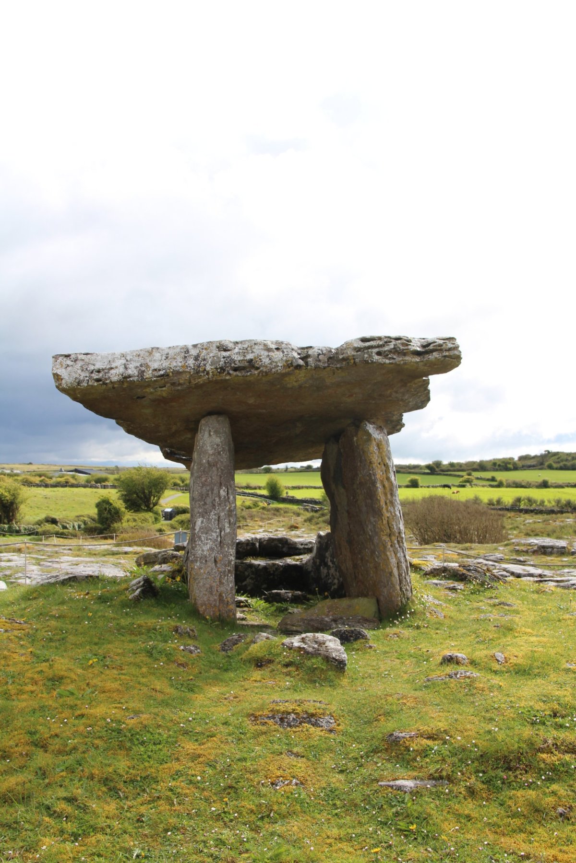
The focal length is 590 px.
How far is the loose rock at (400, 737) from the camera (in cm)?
605.9
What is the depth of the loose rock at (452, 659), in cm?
818.8
